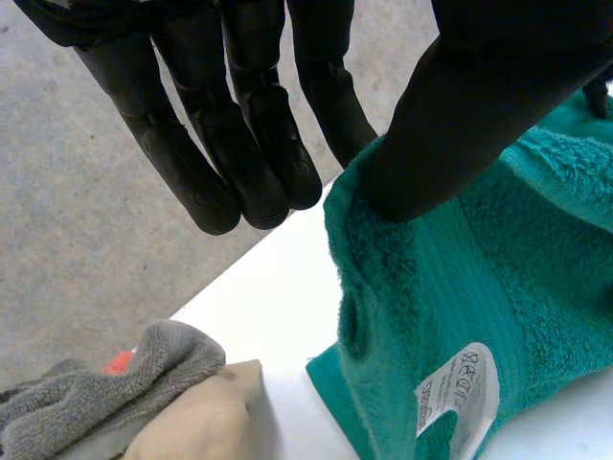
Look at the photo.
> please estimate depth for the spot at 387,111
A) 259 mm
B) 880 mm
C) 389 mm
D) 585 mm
B
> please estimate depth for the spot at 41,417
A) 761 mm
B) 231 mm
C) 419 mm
B
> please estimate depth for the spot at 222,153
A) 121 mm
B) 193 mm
A
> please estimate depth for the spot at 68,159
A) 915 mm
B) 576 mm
B
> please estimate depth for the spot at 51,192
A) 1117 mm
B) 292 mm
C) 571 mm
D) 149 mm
C
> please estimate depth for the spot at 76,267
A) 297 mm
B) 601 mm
B
